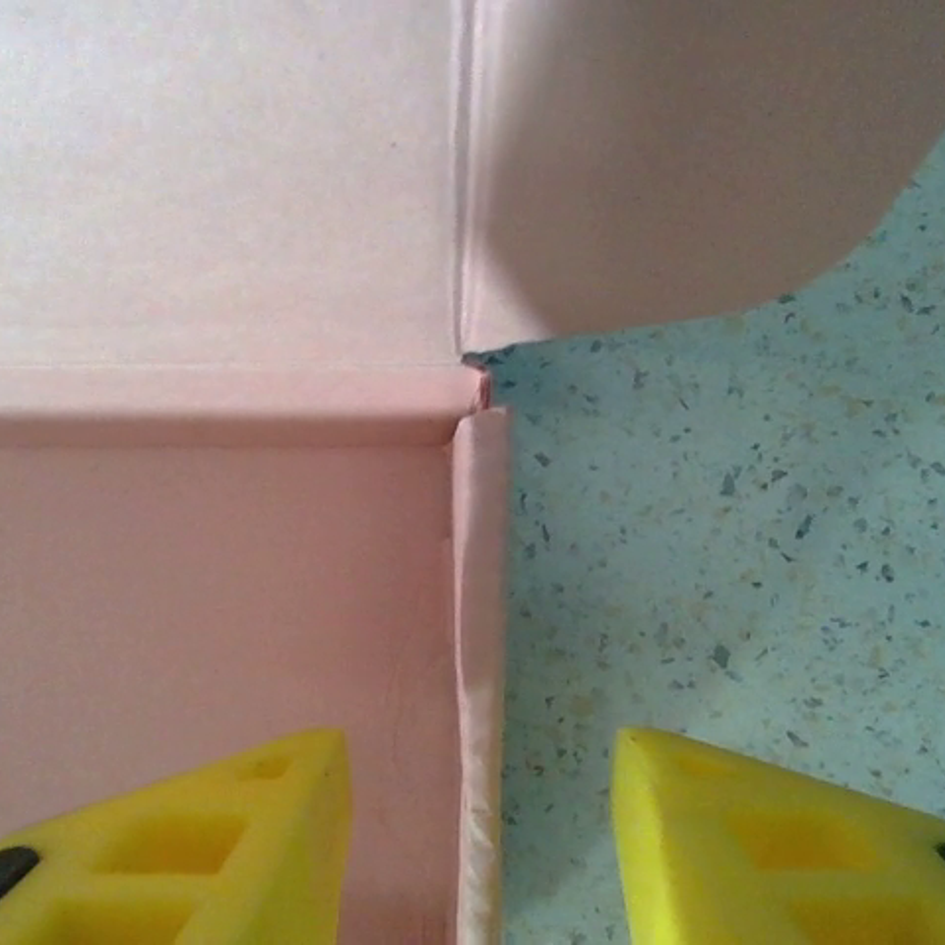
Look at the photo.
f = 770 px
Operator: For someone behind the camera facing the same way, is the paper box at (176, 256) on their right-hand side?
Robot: no
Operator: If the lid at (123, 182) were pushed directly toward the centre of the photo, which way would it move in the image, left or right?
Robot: right
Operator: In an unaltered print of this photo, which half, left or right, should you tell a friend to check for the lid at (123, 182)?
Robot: left
